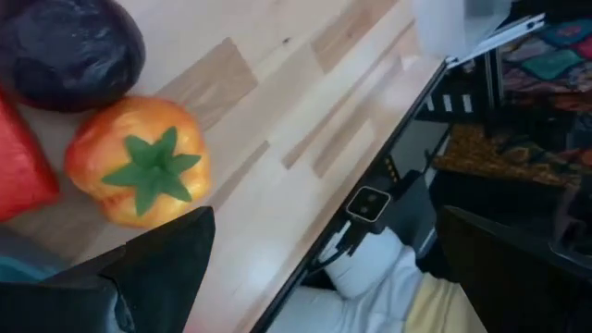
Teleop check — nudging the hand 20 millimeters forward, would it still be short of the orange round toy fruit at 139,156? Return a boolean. true
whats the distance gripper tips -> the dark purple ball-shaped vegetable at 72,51 ~13 centimeters
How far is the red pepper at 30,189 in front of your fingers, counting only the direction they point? ~4 centimeters
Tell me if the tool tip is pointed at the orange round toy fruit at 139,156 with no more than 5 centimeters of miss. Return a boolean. false
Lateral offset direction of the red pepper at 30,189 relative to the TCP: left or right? left
